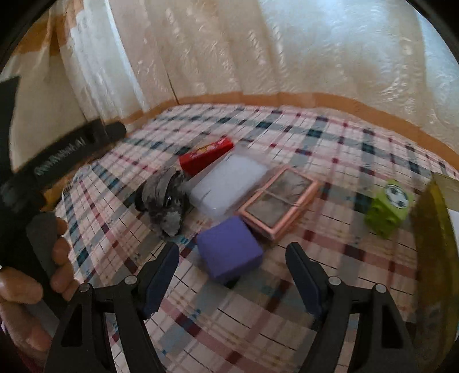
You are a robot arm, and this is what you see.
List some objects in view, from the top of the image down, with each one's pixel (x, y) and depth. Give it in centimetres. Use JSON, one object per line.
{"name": "red small box", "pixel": [192, 162], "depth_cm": 18.4}
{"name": "clear plastic white case", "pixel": [218, 190], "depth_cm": 15.3}
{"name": "black gray crumpled object", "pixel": [163, 195], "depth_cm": 13.2}
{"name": "pink framed box", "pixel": [274, 206], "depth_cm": 13.6}
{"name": "purple cube", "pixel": [229, 250], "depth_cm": 11.5}

